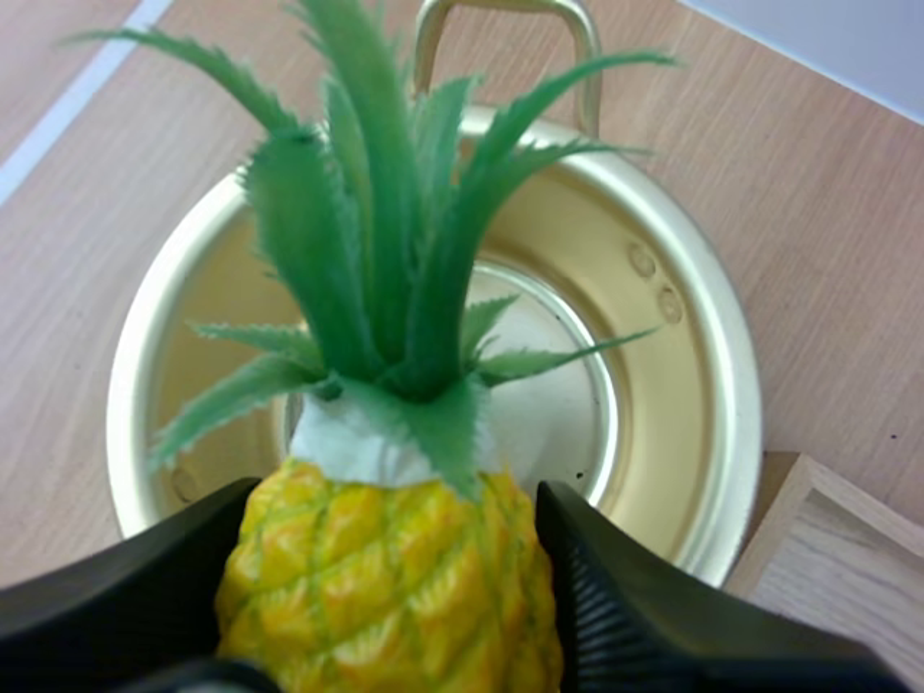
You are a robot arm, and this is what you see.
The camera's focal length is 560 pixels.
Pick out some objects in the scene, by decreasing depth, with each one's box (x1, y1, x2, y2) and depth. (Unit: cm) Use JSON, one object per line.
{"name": "wooden box", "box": [726, 453, 924, 692], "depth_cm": 18.5}
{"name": "gold metal pot", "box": [107, 0, 762, 585], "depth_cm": 15.1}

